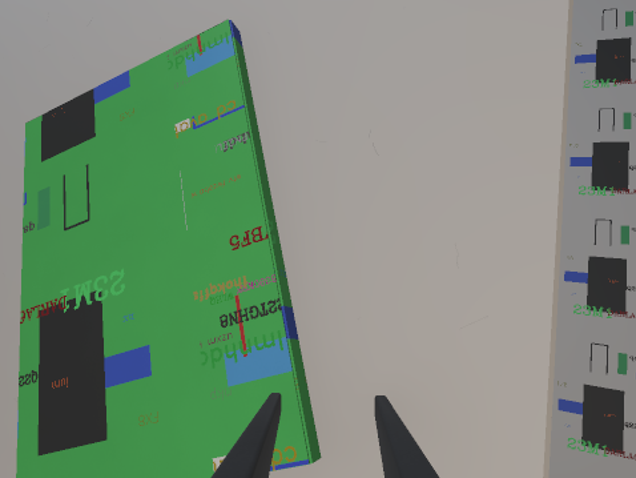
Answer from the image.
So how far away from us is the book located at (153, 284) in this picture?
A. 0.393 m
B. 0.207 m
B
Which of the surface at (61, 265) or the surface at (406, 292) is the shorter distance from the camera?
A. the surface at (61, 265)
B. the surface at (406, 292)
B
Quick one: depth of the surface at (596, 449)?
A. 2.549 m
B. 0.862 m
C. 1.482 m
B
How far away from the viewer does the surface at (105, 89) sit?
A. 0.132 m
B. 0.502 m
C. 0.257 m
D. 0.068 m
C
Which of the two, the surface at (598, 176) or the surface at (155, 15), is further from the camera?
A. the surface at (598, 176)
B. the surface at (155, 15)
A
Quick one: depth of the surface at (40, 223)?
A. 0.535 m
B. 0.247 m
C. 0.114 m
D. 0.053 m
B
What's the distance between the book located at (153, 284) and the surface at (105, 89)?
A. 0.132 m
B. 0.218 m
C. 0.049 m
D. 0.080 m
A
